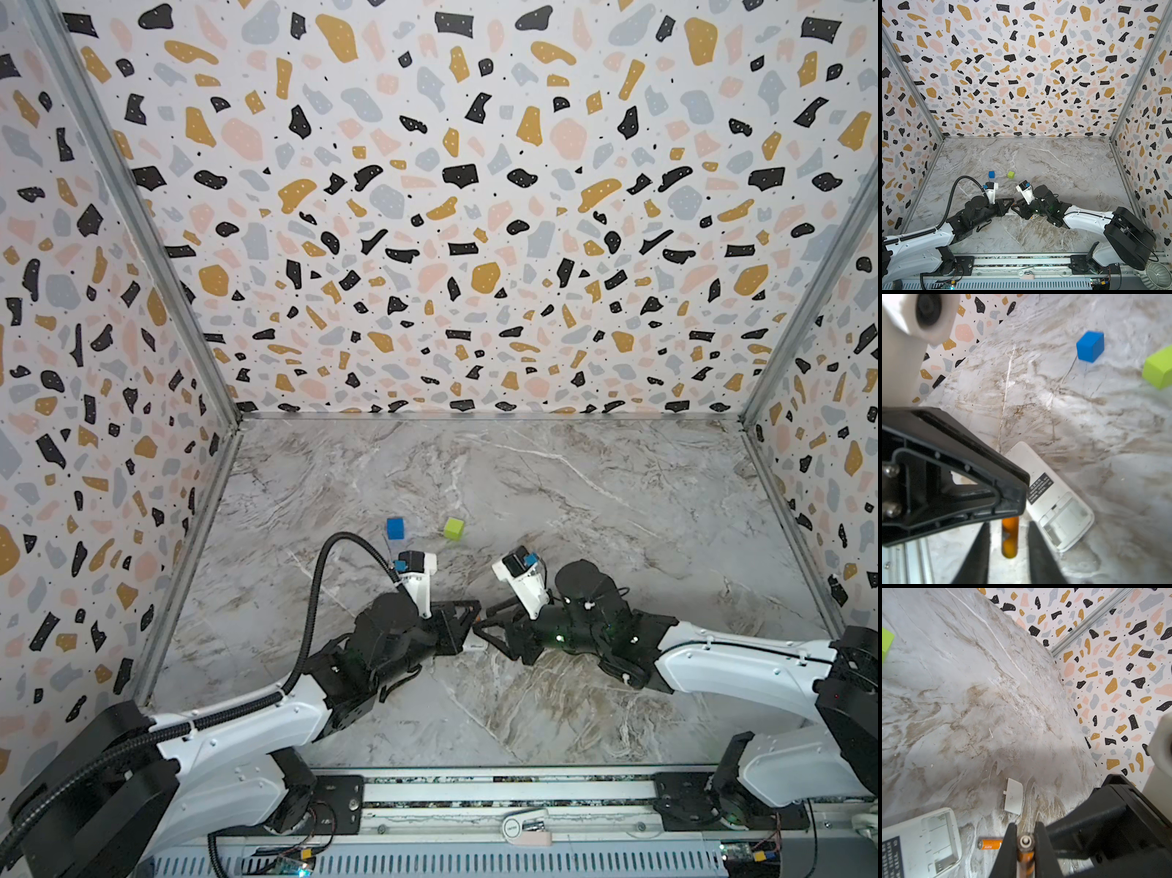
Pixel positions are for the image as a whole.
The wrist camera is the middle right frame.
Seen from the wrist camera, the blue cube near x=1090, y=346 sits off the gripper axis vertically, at 9.2 cm up.
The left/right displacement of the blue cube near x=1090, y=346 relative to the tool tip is 12.9 cm right.
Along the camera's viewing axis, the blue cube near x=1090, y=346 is 25.1 cm out.
